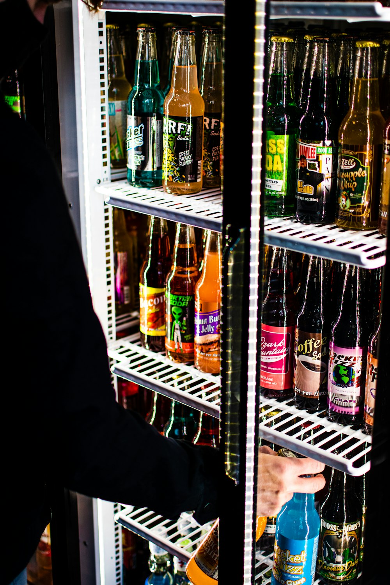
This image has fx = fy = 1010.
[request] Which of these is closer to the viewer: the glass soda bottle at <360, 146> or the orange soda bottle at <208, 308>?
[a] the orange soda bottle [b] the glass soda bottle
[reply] b
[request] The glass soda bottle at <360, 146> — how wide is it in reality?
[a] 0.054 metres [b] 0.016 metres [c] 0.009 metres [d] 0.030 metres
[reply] a
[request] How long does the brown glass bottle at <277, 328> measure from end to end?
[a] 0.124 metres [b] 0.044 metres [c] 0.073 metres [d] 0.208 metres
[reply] d
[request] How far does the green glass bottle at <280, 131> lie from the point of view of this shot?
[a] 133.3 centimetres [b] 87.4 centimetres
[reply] a
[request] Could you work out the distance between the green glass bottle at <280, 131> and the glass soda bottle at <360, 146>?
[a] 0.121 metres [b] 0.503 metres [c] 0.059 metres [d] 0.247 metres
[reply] a
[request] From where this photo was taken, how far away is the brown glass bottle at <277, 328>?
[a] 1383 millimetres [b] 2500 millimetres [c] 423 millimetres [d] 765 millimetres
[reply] a
